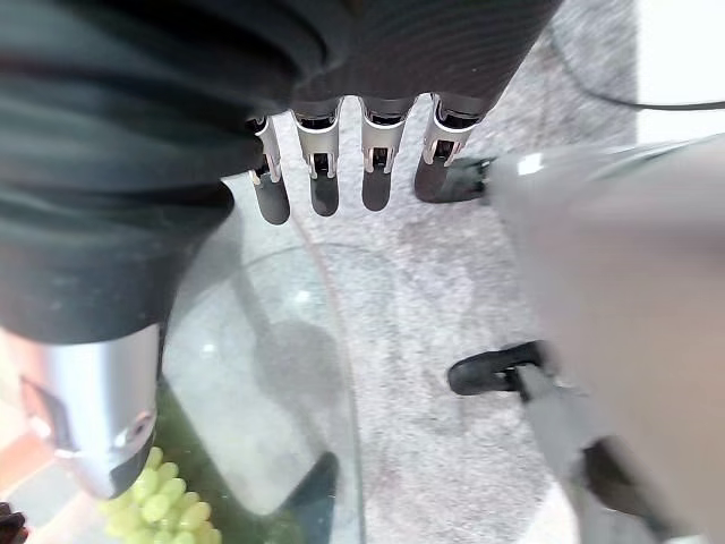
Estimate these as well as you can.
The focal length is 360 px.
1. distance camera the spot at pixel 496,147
About 56.8 centimetres from the camera.
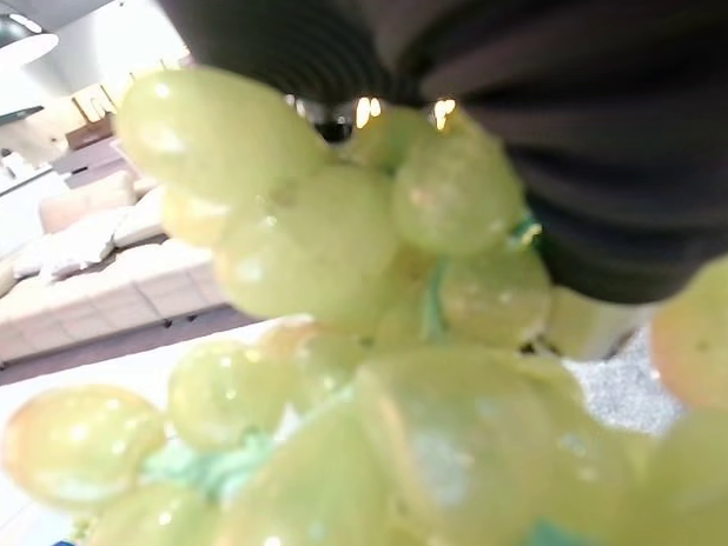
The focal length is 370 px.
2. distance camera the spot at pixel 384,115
About 7.3 centimetres from the camera.
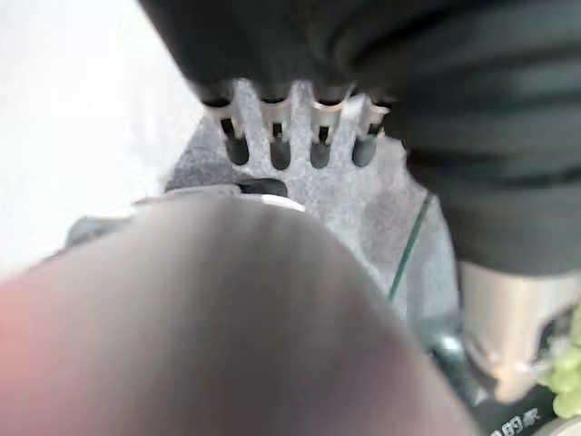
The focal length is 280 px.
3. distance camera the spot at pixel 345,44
About 5.1 centimetres from the camera.
